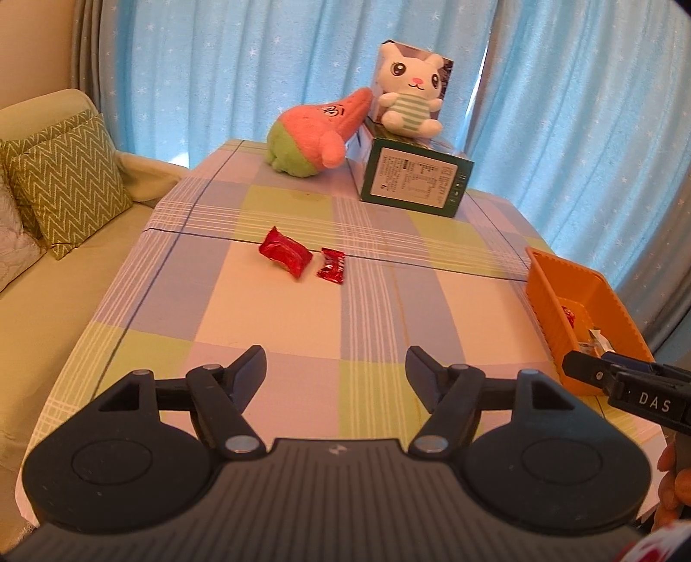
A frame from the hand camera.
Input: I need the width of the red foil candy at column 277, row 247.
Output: 0.034 metres
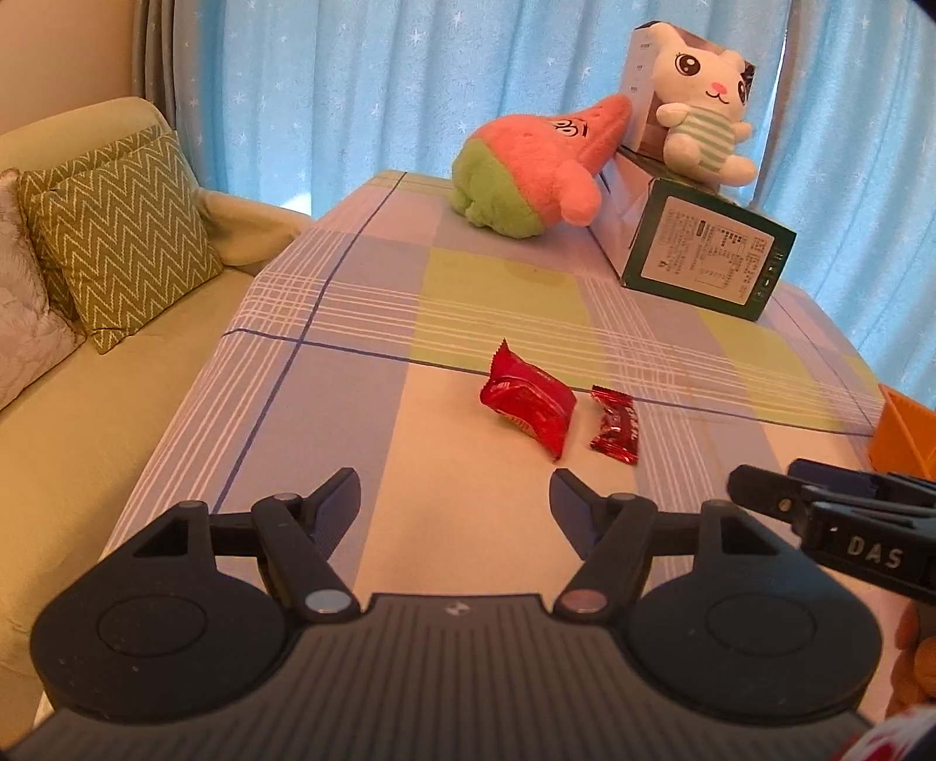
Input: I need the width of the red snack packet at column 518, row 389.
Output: 0.035 metres
